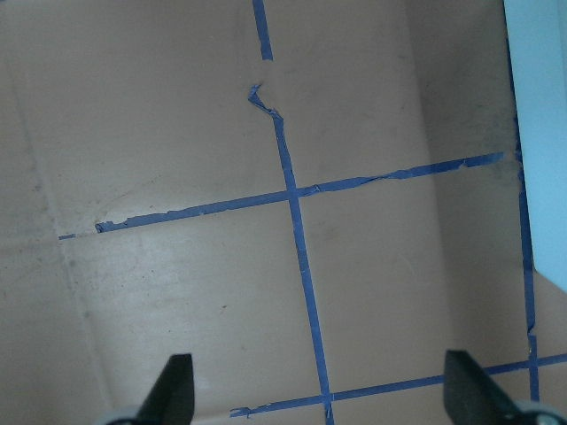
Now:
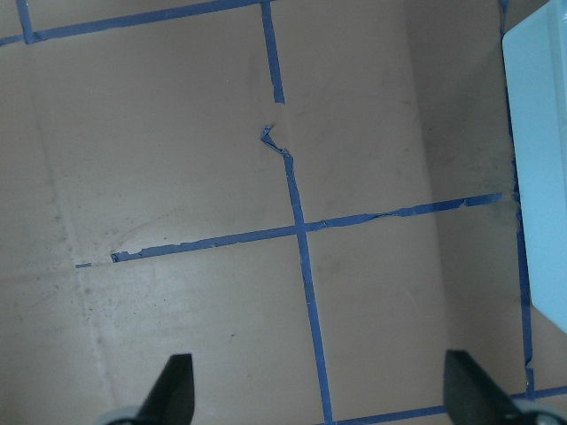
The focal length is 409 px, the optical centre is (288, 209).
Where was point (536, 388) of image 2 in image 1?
[539, 355]
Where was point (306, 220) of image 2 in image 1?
[298, 185]
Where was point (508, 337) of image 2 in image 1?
[509, 304]
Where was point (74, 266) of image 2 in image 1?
[58, 237]
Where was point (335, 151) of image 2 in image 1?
[327, 111]
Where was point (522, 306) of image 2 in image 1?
[524, 271]
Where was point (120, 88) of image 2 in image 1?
[98, 47]
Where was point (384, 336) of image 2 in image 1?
[382, 304]
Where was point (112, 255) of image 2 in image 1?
[97, 225]
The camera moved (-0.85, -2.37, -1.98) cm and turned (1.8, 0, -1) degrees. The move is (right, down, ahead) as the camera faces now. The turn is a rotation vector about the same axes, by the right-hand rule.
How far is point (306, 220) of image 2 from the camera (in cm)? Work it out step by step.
Match in image 1: (298, 185)
Lens distortion: small
With the camera's turn undone = (298, 185) rotated by (-1.8, 0, 1) degrees = (298, 198)
Parallax in y = 198 - 220 = -22 px
Pixels from centre = 198 - 209 = -11 px
Depth = (focal length * move down - pixels from centre * move ahead) / parallax = (409 * (-2.37) - (-11) * (-1.98)) / (-22) = (-969.33 - 21.78) / (-22) = -991.11 / (-22) = 45.1 cm
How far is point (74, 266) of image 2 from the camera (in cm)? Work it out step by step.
Match in image 1: (58, 237)
Lens distortion: small
With the camera's turn undone = (58, 237) rotated by (-1.8, 0, 1) degrees = (57, 246)
Parallax in y = 246 - 266 = -20 px
Pixels from centre = 246 - 209 = 37 px
Depth = (focal length * move down - pixels from centre * move ahead) / parallax = (409 * (-2.37) - 37 * (-1.98)) / (-20) = (-969.33 - (-73.26)) / (-20) = -896.07 / (-20) = 44.8 cm
